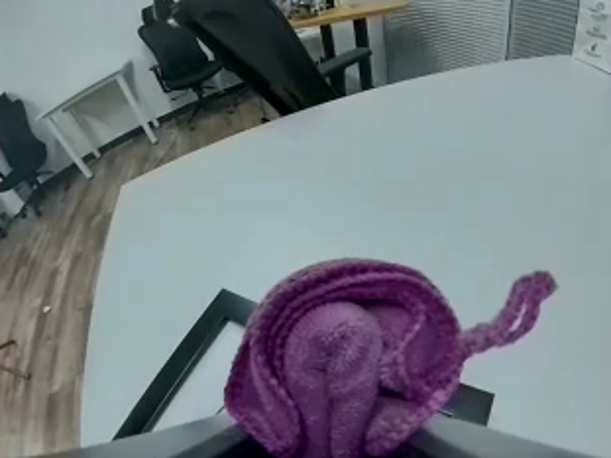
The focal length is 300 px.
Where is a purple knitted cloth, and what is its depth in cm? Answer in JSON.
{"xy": [354, 350], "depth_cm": 8.2}
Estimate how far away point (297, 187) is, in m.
0.249
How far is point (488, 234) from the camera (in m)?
0.180
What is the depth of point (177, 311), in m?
0.186
